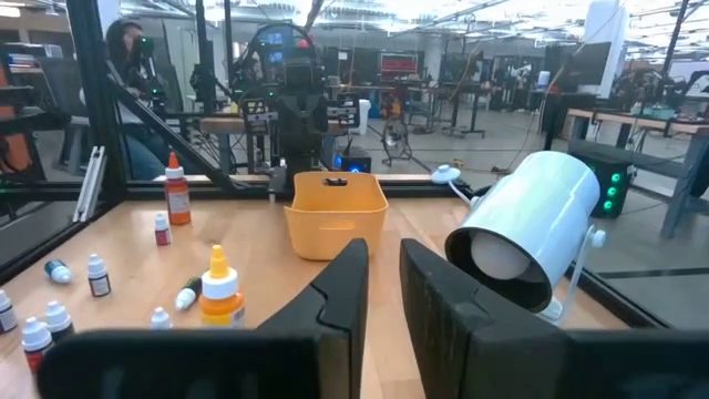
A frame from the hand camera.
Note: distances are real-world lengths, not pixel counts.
<question>How far do you reckon the spot at (352,273) is from the spot at (545,187)? A rough figure will do.</question>
<answer>33 cm</answer>
<question>How much farther into the scene does the spot at (221,284) lie than the spot at (352,273)? A rough figure will do.</question>
<answer>19 cm</answer>
<question>What's nearer the camera in this picture, the spot at (519,215) or the spot at (355,60)?</question>
<answer>the spot at (519,215)</answer>
<question>Does the spot at (557,105) sit beyond the 600 cm mark from the camera? (yes/no)</question>
<answer>no</answer>
<question>I want to know how far the spot at (487,80) is from the spot at (355,60). A rough figure will do.</question>
<answer>155 cm</answer>
<question>Need depth of the spot at (487,80) from the camera. A rough figure will do.</question>
<answer>416 cm</answer>
<question>How far off is the spot at (545,187) from whoever took this picture? A rough figure will do.</question>
<answer>35 cm</answer>
